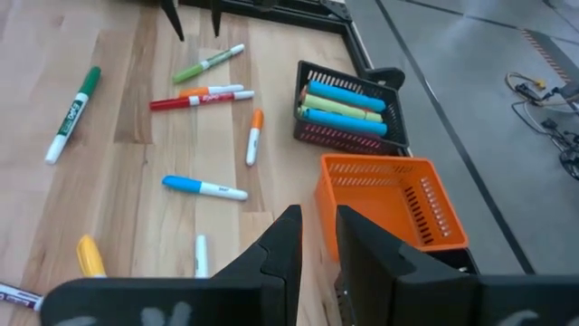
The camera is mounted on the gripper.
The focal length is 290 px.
Prompt: To crop this photo so the blue marker at (320,90) is cut out but the magenta marker at (23,298) stays in, which side should be trimmed: left or right?
Response: right

Prompt: Which horizontal direction in the camera image points from the blue-capped marker at (182,184) toward the blue marker at (320,90): left or right?
Response: right

Prompt: A rangefinder aimed at the blue marker at (320,90) accidentally measured the magenta marker at (23,298) instead. Is the resulting reading for the blue marker at (320,90) too low or too high?
Response: too low

